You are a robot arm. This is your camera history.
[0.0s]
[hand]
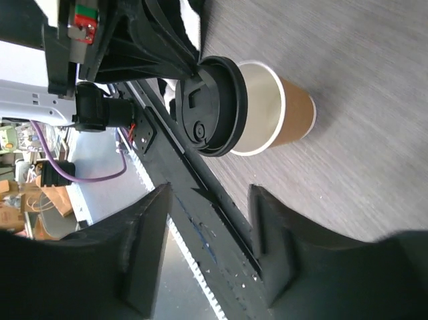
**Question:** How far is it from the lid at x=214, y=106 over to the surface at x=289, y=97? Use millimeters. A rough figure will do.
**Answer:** About 71mm

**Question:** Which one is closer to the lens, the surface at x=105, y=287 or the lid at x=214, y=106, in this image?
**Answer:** The surface at x=105, y=287

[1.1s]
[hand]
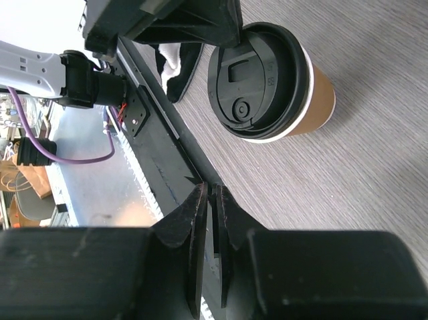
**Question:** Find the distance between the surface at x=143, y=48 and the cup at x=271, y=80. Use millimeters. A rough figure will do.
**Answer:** About 395mm

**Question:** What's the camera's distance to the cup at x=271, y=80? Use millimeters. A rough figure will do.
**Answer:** About 177mm

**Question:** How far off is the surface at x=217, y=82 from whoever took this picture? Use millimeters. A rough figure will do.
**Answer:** About 215mm

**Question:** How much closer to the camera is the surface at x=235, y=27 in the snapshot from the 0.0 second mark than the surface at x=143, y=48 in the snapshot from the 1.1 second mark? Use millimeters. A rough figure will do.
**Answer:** 127mm

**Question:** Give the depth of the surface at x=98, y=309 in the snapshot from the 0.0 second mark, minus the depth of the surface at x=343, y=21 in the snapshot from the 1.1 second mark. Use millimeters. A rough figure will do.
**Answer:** -191mm

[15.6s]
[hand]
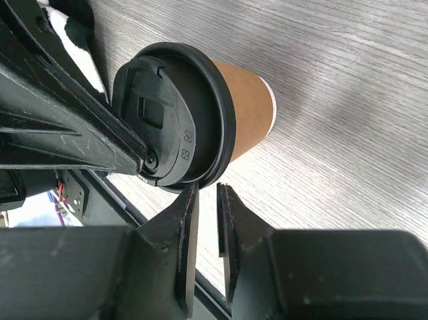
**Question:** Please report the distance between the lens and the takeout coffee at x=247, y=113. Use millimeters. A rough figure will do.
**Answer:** About 153mm

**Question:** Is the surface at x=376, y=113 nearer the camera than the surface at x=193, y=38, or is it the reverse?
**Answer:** The surface at x=376, y=113

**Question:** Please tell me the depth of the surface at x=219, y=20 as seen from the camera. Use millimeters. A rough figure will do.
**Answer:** About 218mm

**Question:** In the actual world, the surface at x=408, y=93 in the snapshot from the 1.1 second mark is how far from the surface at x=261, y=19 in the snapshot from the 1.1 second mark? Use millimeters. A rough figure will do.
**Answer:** About 184mm

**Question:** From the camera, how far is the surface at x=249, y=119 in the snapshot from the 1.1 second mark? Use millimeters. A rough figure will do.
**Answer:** About 194mm

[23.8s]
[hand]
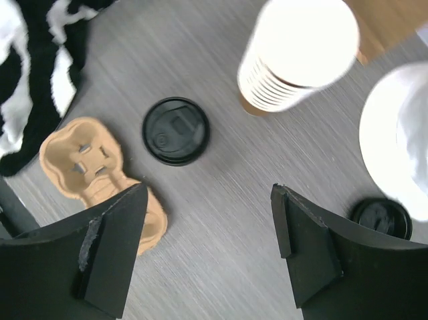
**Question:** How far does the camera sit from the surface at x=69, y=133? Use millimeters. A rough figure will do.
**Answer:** About 374mm

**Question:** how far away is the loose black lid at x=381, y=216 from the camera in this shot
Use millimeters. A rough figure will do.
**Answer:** About 414mm

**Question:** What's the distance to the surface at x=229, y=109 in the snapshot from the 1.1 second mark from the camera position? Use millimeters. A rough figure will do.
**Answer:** About 208mm

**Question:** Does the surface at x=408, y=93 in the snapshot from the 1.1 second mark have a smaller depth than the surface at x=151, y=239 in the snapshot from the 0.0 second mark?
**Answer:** No

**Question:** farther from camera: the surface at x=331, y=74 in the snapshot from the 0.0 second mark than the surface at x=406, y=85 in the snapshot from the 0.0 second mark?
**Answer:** Yes

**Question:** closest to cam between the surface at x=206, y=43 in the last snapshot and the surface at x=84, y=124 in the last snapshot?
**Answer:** The surface at x=84, y=124 in the last snapshot

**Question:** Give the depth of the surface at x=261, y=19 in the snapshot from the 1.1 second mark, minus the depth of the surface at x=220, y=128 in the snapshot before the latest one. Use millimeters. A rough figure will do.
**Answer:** 187mm

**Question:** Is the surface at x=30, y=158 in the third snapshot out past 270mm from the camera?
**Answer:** No

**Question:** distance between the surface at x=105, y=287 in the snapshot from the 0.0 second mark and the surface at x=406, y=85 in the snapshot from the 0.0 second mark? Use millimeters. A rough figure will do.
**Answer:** About 278mm

